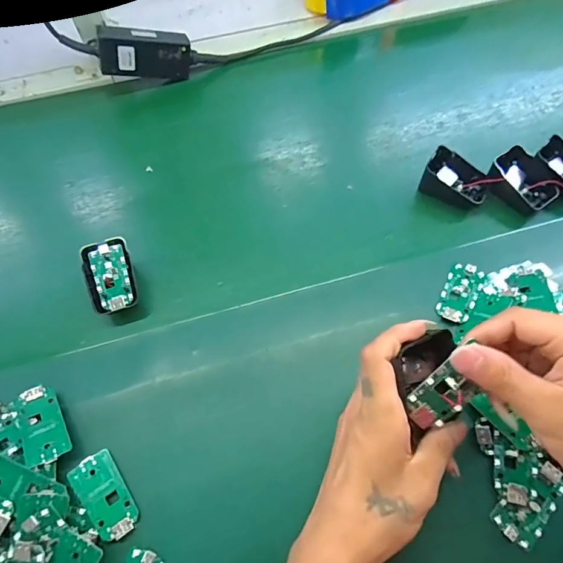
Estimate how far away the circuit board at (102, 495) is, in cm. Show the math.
Opposite edges: (84, 458), (124, 536)
Real size: about 6.6 cm
Apparent size = sqrt((124 - 84)^2 + (536 - 458)^2) = 88 px
Focal length: about 410 px
Depth = focal length * real size / apparent size = 410 * 6.6 / 88 = 30.8 cm
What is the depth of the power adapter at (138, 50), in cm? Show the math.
Opposite edges: (97, 50), (191, 58)
Real size: about 12.4 cm
Apparent size = sqrt((191 - 97)^2 + (58 - 50)^2) = 94 px
Depth = focal length * real size / apparent size = 410 * 12.4 / 94 = 54.1 cm
